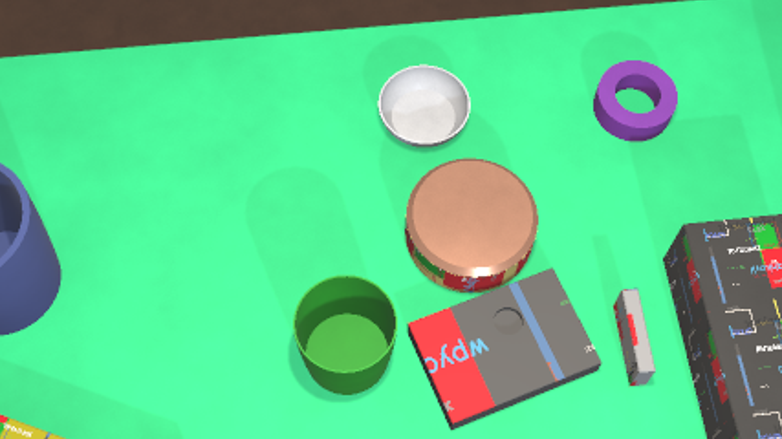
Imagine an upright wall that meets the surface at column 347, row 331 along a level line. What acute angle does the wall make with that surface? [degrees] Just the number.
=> 90
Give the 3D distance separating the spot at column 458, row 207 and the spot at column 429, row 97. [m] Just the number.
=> 0.109
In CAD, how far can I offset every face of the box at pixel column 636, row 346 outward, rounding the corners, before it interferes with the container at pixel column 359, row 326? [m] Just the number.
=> 0.145
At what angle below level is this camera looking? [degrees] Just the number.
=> 64
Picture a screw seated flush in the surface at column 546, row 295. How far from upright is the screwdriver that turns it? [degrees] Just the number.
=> 0
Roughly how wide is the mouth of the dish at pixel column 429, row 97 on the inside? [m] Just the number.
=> 0.060
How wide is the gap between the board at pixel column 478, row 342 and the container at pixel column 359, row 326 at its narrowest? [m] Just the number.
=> 0.013
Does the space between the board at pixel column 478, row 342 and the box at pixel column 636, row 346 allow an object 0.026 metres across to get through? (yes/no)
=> no
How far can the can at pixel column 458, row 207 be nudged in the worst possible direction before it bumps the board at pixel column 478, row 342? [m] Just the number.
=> 0.004
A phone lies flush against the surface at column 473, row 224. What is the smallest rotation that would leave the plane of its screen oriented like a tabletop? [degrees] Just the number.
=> 0
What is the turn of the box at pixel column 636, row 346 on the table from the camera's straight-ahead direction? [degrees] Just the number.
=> 8
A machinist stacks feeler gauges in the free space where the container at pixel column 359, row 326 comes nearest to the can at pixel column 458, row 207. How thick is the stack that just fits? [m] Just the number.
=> 0.043
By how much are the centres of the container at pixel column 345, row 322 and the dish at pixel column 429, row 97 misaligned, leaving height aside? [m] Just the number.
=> 0.182
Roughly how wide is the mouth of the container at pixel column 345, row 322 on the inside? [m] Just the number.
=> 0.059
